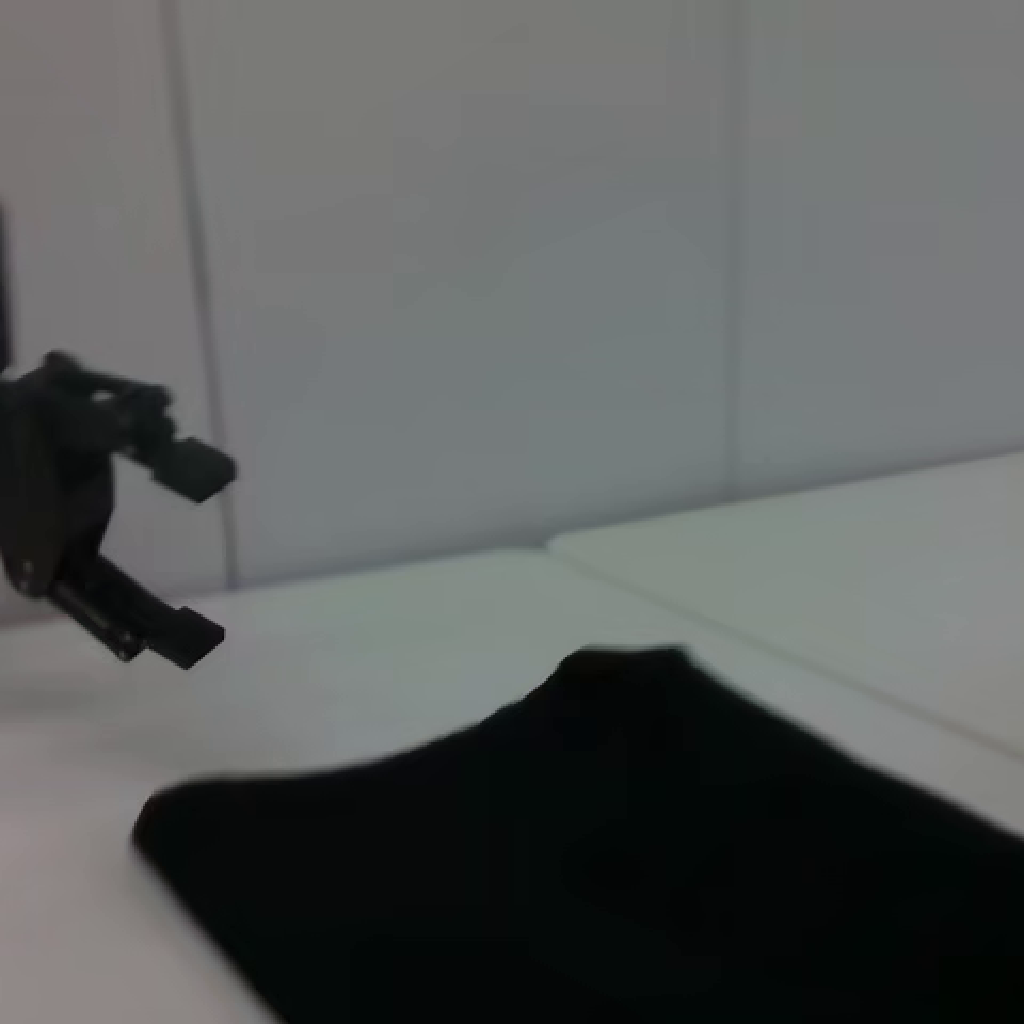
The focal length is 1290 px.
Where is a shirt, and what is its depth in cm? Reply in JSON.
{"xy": [700, 854], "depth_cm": 45.7}
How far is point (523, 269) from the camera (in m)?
0.84
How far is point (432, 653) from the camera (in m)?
0.67
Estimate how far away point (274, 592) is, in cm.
78.0
